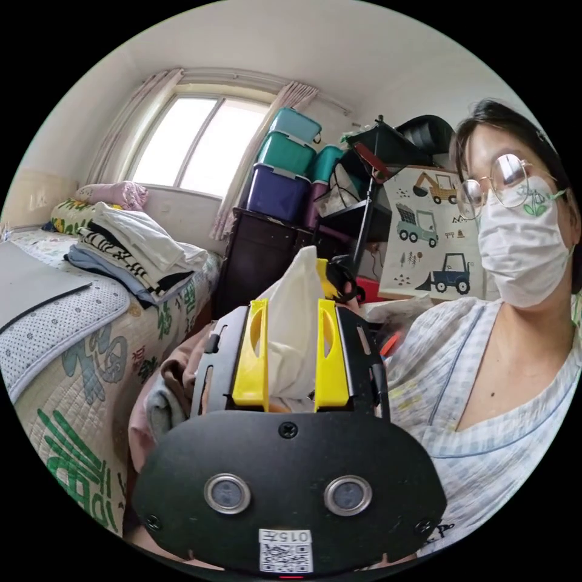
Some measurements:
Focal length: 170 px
Prompt: For this image, determine the depth of the spot at pixel (433, 346).
Response: about 12.7 inches

Prompt: Find the distance between the spot at pixel (293, 160) and the camera.
Response: about 58.0 inches

Prompt: Report the depth value at the spot at pixel (359, 250).
Response: about 34.5 inches

Prompt: distance camera the spot at pixel (191, 264)
Response: about 30.4 inches

Prompt: Estimate depth: the spot at pixel (356, 160).
Response: about 49.2 inches

Prompt: Depth estimate for the spot at pixel (441, 350), please.
Response: about 11.9 inches

Prompt: Estimate the distance between the camera and the spot at pixel (222, 309).
Response: about 69.9 inches

